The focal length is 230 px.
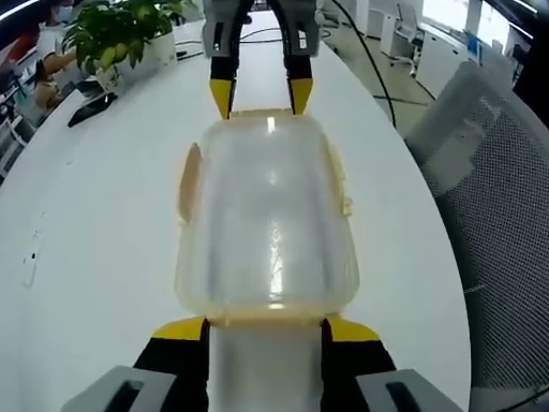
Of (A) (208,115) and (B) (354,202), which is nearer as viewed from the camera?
(B) (354,202)

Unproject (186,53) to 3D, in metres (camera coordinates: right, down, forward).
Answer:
(-0.287, -0.513, 0.587)

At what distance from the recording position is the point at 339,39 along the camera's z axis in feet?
10.386

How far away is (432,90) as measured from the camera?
1.848 meters

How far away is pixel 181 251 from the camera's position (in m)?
0.197

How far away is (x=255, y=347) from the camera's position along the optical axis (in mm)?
155

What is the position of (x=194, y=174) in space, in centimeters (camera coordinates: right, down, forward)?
(-5.3, -2.1, 14.4)

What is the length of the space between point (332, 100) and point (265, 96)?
117 millimetres

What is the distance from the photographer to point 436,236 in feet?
0.664

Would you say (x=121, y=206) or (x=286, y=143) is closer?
(x=286, y=143)

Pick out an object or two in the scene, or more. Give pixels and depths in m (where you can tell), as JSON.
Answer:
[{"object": "latch", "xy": [267, 322]}, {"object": "mesh office chair", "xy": [512, 239]}, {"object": "white bench", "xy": [88, 227], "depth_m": 0.226}, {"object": "potted plant", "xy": [119, 31]}]

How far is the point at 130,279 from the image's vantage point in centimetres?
18.8

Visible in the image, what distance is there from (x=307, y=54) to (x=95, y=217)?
314mm

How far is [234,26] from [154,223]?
215 millimetres

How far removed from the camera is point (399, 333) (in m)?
0.152

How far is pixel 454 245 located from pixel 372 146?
0.176 metres

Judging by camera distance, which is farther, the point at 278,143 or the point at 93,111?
the point at 93,111

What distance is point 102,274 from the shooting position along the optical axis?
0.190 meters
